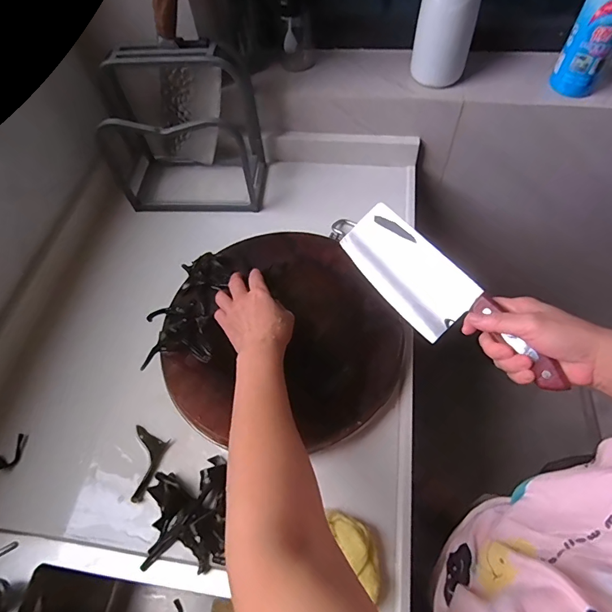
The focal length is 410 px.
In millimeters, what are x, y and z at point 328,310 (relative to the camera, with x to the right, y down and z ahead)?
(30, 6, 536)

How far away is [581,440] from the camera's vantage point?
1193mm

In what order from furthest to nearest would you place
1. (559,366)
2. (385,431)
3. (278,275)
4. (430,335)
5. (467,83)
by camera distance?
1. (467,83)
2. (278,275)
3. (385,431)
4. (430,335)
5. (559,366)

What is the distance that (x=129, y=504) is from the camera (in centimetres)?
47.7

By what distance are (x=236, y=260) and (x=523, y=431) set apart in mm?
1096

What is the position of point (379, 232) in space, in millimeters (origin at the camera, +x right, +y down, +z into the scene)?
(85, -86, 481)

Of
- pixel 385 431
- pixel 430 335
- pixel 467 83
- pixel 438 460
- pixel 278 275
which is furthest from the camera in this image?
pixel 438 460

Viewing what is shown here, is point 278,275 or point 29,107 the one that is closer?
point 278,275

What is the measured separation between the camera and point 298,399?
0.479m

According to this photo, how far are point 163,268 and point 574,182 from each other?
753mm

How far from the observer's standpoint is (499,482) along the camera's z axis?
1229 millimetres

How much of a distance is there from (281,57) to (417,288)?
49.1cm

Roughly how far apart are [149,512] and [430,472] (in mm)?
981

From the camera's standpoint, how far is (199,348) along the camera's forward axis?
51.4 cm

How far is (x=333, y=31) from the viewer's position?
72.3 centimetres

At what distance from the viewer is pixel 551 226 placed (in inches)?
32.83

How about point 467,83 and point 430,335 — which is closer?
point 430,335

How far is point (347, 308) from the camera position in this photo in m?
0.533

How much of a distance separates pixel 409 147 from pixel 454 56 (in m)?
0.140

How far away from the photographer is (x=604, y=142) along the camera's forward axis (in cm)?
66.7

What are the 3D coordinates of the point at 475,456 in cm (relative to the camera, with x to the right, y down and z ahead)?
(51.4, 45.6, 125.4)

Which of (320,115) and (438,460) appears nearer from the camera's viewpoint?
(320,115)

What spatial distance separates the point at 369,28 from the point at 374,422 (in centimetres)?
65.7
